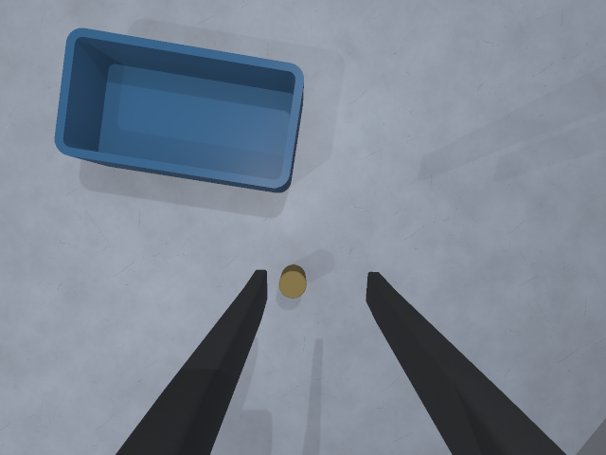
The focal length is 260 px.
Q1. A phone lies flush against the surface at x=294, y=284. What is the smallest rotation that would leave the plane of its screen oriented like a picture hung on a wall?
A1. Approx. 90 deg

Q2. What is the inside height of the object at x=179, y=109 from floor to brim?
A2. Approx. 4.5 cm

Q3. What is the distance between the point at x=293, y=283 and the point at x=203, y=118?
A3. Approx. 21.6 cm

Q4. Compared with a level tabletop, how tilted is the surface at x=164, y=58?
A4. Approx. 90 deg

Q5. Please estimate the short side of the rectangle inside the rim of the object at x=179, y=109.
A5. Approx. 10.8 cm

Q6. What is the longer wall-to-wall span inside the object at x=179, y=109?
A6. Approx. 21.8 cm

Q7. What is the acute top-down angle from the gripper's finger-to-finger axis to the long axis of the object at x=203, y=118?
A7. Approx. 8 deg

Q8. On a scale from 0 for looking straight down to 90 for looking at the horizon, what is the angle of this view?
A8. Approx. 2 deg

